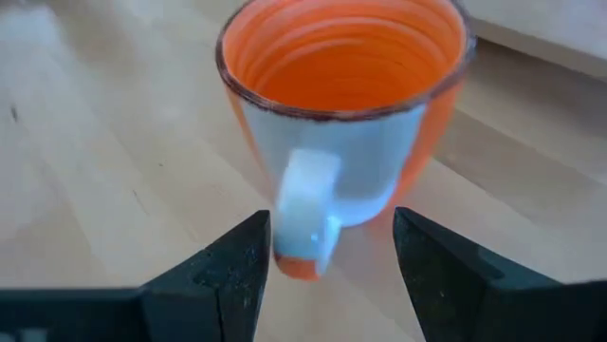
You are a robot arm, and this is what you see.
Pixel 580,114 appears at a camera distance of 8.1 in.
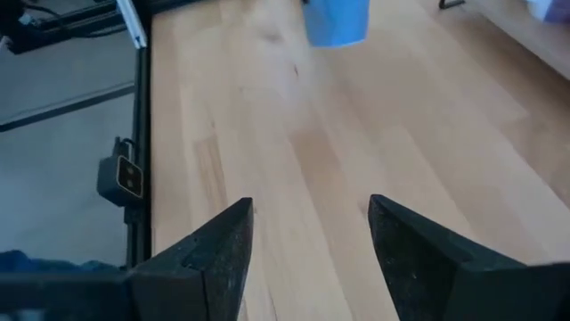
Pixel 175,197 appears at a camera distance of 14.1 in.
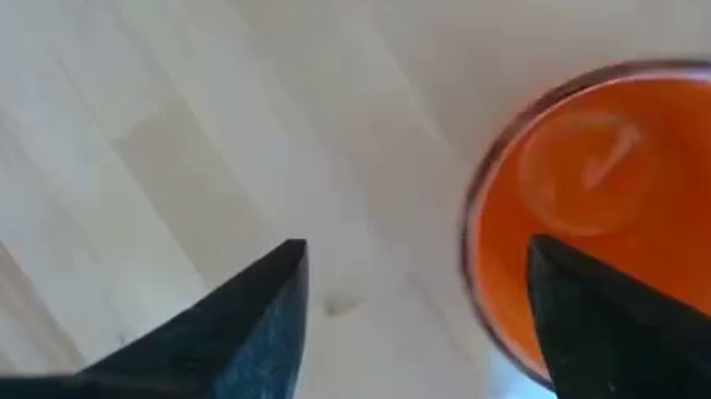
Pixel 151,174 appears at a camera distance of 10.5 in.
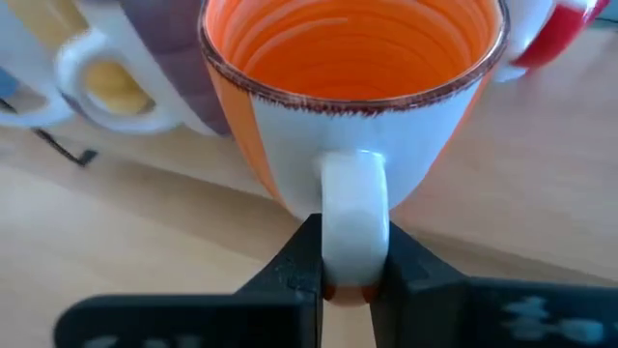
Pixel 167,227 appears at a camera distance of 9.3 in.
